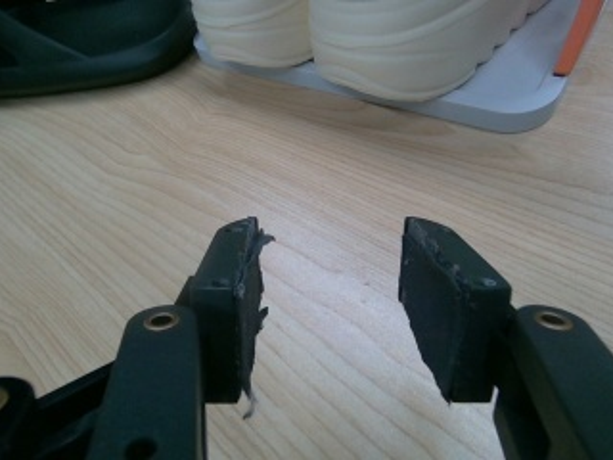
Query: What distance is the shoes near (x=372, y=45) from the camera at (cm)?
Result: 18.5
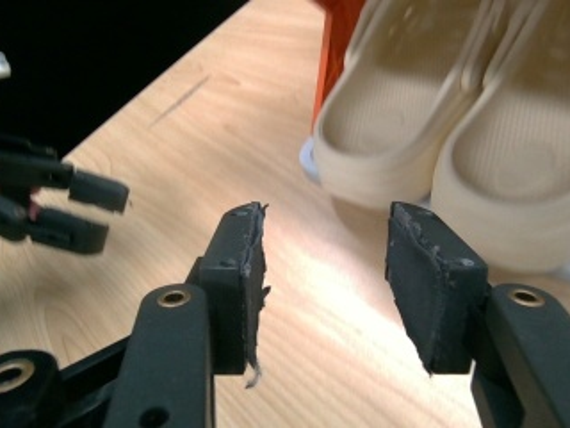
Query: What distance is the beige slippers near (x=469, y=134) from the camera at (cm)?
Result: 21.0
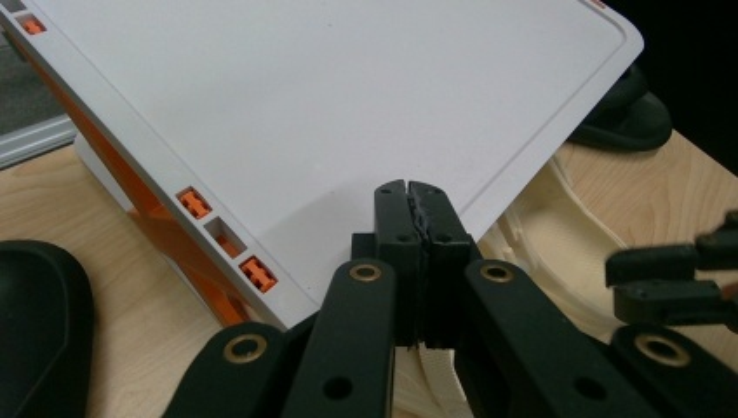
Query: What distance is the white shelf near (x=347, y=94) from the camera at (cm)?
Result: 12.5
